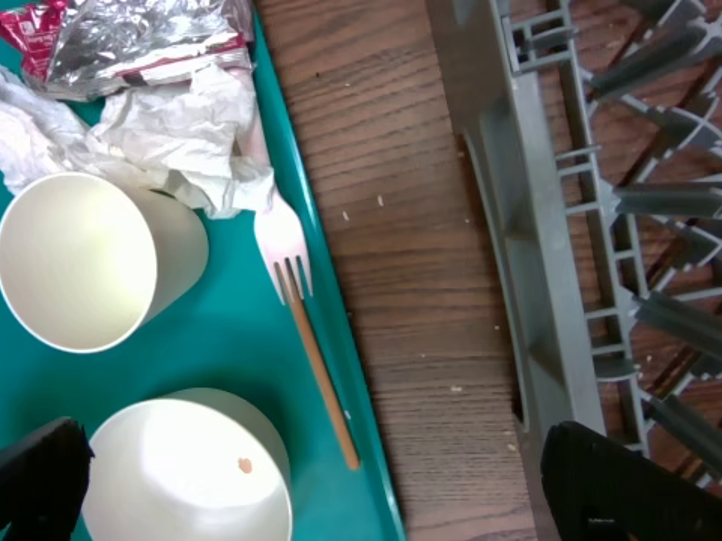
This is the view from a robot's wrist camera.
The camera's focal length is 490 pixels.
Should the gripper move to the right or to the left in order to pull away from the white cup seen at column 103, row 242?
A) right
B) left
A) right
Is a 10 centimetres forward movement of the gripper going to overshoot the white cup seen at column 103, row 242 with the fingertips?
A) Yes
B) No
B) No
